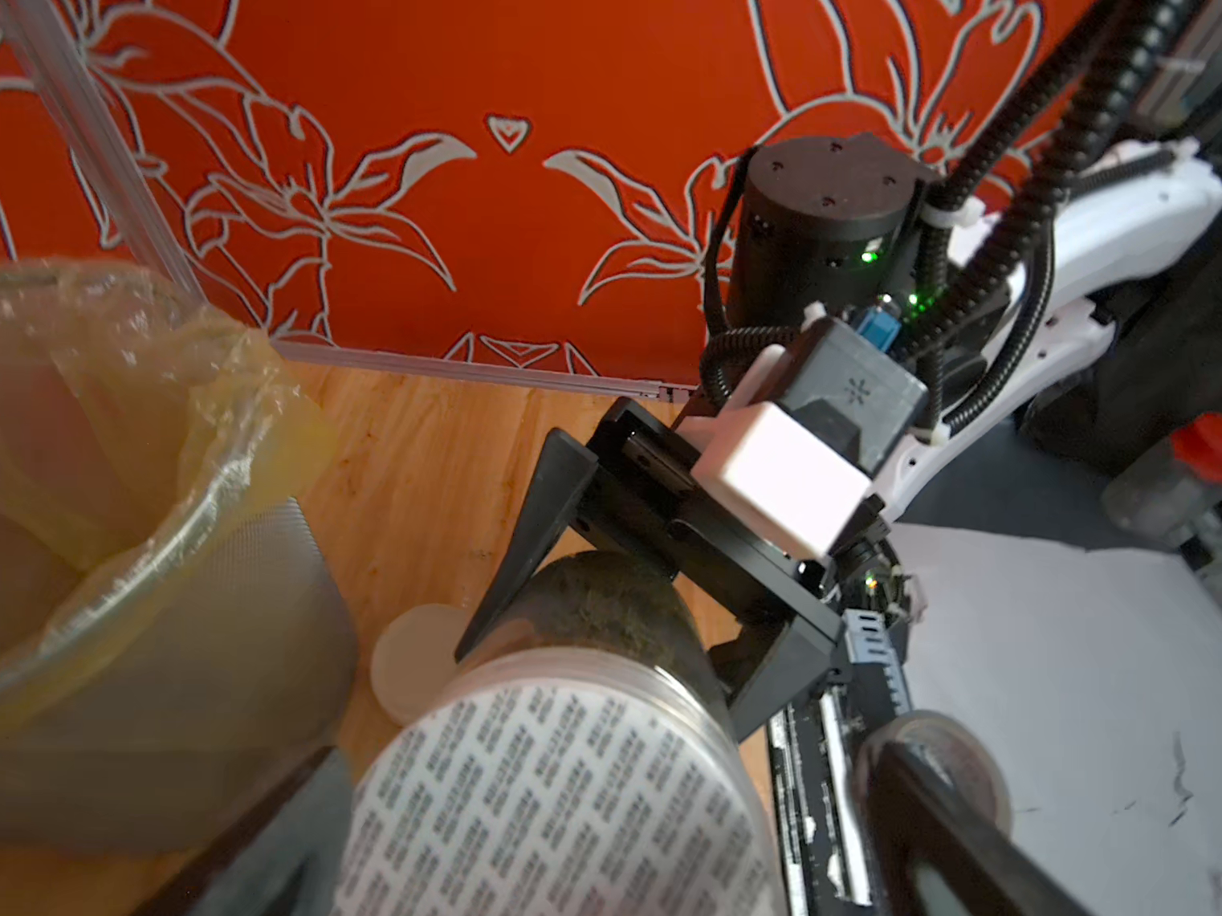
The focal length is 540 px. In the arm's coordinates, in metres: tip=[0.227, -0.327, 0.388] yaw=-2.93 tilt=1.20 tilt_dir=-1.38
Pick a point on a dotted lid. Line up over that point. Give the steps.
Dotted lid: at (560, 841)
Going straight down, the gripper lands at: (606, 771)
Error right in the picture ≈ -0.007 m
Error up in the picture ≈ -0.010 m
Picture right, in the arm's axes = (cos(yaw), sin(yaw)) = (cos(-2.93), sin(-2.93)) = (-0.978, -0.210)
Picture up, in the arm's axes = (-sin(yaw), cos(yaw)) = (0.210, -0.978)
Move = error right × picture right + error up × picture up = -0.007 × (-0.978, -0.210) + (-0.010) × (0.210, -0.978) = (0.005, 0.011) m
Goal = tip + move = (0.227, -0.327) + (0.005, 0.011) = (0.232, -0.316) m
Length of the move = √(0.005² + 0.011²) = 0.012 m
Lined up before the move (within 0.02 m)? 0.012 < 0.02, so yes
